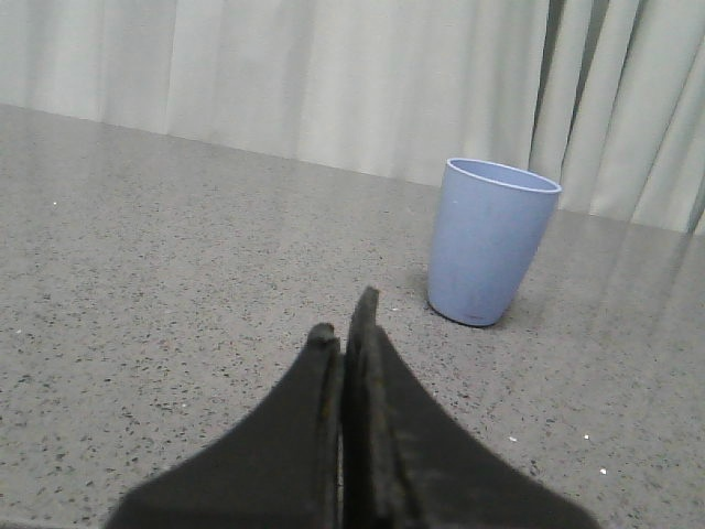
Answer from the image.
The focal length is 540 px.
What's the real length of the cup, longest dimension? No need to be exact.
about 12 cm
I'm curious how wide the cup is. No need to be exact.
about 7 cm
Estimate the camera's range to the cup. No need to be exact.
about 34 cm
